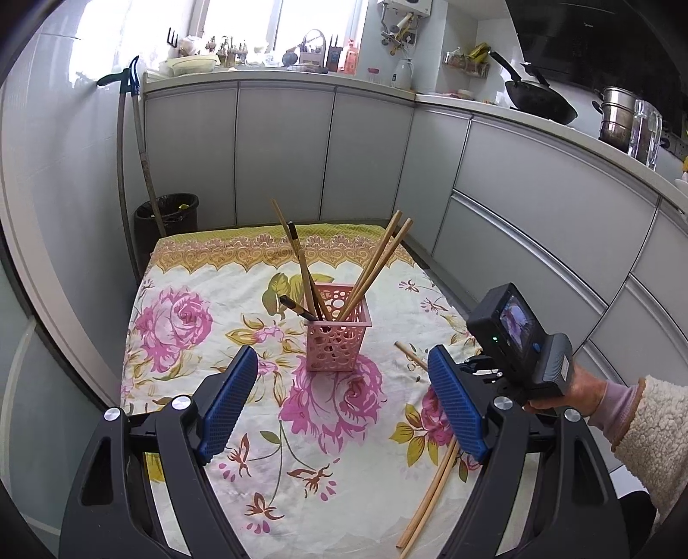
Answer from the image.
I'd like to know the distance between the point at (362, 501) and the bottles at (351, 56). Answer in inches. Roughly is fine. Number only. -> 76
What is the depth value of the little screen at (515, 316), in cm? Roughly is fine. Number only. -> 22
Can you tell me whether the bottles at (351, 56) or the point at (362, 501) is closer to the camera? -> point at (362, 501)
